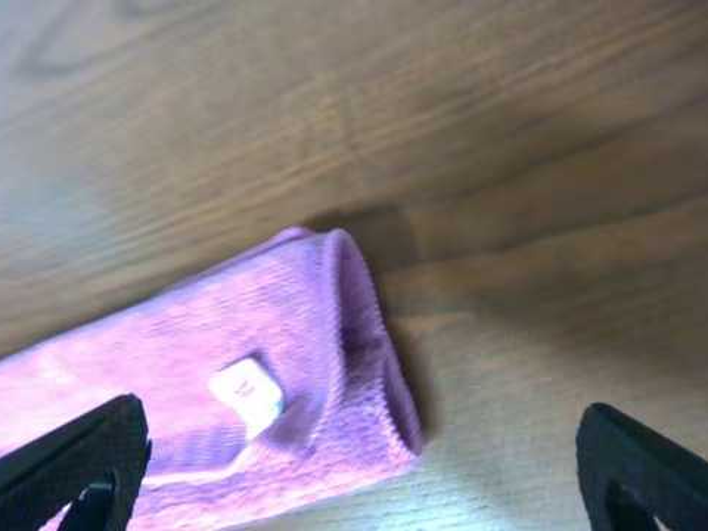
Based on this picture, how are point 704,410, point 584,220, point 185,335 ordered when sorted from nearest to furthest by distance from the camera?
1. point 704,410
2. point 584,220
3. point 185,335

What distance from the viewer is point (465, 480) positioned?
0.549 feet

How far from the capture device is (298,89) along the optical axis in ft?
0.749

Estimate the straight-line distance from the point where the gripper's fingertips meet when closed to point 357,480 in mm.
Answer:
76

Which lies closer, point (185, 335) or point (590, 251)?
point (590, 251)

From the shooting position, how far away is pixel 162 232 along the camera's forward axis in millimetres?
248

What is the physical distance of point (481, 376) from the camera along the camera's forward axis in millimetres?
171

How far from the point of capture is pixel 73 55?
309mm

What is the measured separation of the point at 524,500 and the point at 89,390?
0.189 meters

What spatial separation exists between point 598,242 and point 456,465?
0.303ft

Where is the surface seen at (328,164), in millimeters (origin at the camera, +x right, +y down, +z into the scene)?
(-11, -45, 214)

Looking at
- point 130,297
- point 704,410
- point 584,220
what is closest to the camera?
point 704,410

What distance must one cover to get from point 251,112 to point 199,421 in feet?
0.480

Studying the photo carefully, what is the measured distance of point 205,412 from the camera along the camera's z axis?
0.192 metres

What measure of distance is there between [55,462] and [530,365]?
14.2 cm

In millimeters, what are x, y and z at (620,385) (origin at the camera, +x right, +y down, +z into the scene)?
(86, 39, 153)

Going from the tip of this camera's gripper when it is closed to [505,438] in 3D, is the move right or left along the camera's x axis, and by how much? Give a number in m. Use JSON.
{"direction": "right", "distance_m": 0.052}

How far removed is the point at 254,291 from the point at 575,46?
15.2 cm

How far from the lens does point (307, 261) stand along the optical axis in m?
0.167

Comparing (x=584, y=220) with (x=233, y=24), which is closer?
(x=584, y=220)

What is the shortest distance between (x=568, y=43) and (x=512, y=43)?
0.021m

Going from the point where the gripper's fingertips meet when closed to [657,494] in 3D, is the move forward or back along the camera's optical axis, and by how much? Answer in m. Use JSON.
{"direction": "back", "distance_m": 0.024}

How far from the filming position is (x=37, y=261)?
0.284 metres

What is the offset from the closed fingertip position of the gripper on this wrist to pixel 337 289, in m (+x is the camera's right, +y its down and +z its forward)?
(-0.006, -0.026, 0.063)

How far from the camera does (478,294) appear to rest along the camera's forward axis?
0.177 meters

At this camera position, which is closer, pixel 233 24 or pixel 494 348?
pixel 494 348

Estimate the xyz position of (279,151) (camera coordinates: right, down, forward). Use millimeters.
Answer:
(-35, -54, 227)
